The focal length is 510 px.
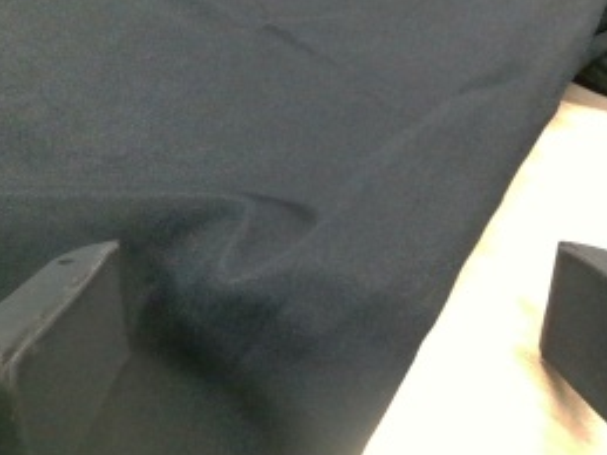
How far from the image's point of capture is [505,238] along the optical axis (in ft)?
0.37

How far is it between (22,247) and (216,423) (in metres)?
0.05

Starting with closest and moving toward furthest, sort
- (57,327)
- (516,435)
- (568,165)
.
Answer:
(57,327), (516,435), (568,165)

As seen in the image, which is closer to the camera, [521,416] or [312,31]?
[521,416]

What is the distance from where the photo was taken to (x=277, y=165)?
0.11 m

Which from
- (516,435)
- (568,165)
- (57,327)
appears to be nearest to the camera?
(57,327)

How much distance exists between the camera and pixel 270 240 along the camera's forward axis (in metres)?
0.10

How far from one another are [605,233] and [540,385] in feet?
0.14

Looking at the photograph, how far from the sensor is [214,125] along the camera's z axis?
12.0cm

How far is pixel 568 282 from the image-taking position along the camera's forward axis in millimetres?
82

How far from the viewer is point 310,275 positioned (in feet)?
0.30

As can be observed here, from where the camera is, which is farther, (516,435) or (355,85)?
(355,85)

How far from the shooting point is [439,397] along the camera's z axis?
9.8 centimetres

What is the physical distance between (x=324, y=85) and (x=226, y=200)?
1.78 inches

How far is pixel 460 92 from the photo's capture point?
126 millimetres

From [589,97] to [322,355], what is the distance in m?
0.11

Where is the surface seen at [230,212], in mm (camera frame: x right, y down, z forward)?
(-14, -3, 101)

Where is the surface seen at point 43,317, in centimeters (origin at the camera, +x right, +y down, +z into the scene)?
(-3.4, 1.2, 6.5)

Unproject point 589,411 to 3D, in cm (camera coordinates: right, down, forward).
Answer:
(5.4, 3.5, 9.6)

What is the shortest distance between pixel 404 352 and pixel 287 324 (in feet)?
0.07

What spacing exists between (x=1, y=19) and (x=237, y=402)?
0.13 metres

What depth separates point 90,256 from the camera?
8.3 centimetres

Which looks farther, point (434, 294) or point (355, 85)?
point (355, 85)
